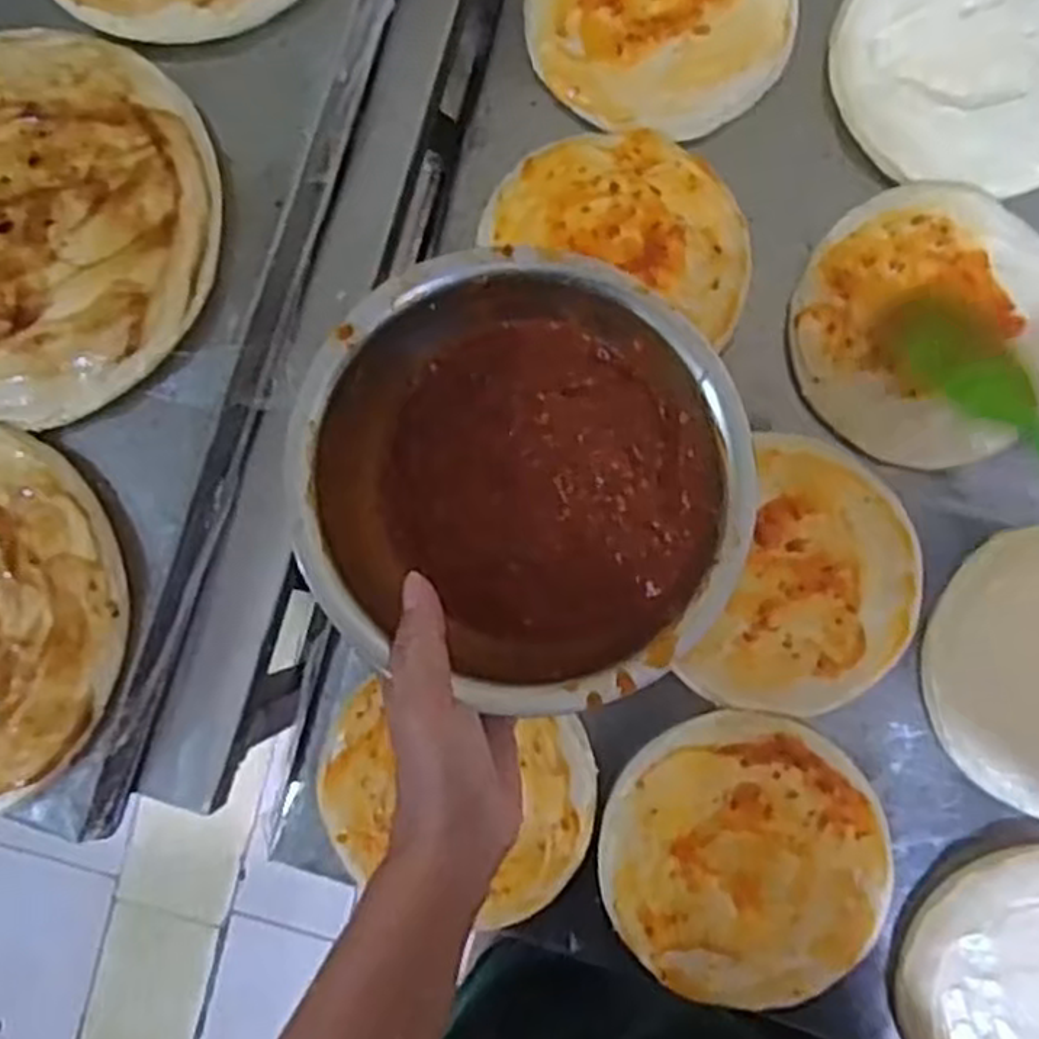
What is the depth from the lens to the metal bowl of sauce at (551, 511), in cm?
44.3
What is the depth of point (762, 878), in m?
0.532
